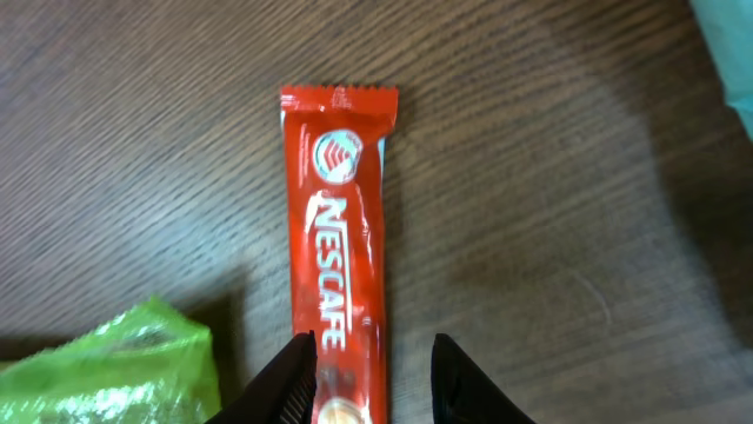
If something is placed just right of the pale blue-green packet @ (722, 22) in the picture, is it on the side of the pale blue-green packet @ (722, 22) that faces the red packet @ (338, 118)?
=> no
To stretch a string straight from the camera to one object, which needs the longer string, the pale blue-green packet @ (722, 22) or the red packet @ (338, 118)?
=> the red packet
After a quarter turn clockwise of the image, which of the red packet @ (338, 118) or the pale blue-green packet @ (722, 22) lies closer to the right edge?
=> the pale blue-green packet
If the camera faces along -z, as in OpenGL, which would have the larger z coordinate, the pale blue-green packet @ (722, 22) or the red packet @ (338, 118)?
=> the pale blue-green packet
Which way does the green bag @ (132, 375) travel if it's shoved outward, away from the photo's middle, left or right?
=> left
